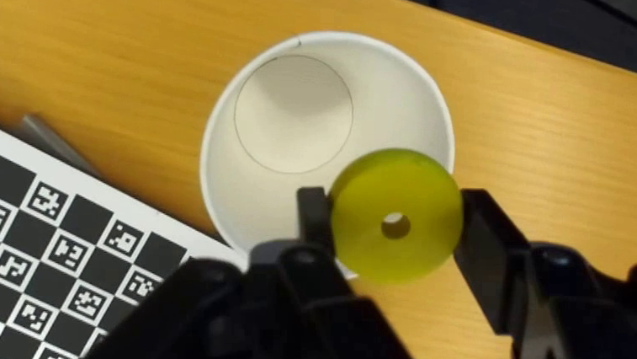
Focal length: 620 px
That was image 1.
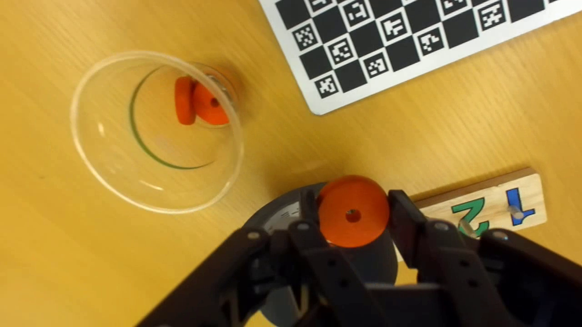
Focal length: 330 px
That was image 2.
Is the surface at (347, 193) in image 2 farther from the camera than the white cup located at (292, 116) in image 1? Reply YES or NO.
NO.
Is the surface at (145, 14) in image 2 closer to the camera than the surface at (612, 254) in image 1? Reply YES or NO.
YES.
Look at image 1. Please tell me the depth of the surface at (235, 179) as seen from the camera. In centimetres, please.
26.6
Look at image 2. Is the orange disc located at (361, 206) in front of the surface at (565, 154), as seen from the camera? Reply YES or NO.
YES.
